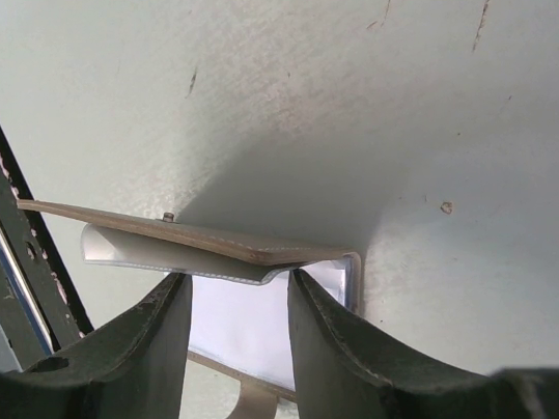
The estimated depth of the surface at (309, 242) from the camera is 18.7 centimeters.
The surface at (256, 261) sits 13.3 centimeters from the camera.
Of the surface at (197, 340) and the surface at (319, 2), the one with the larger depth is the surface at (197, 340).
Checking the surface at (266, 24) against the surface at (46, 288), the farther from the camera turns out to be the surface at (46, 288).
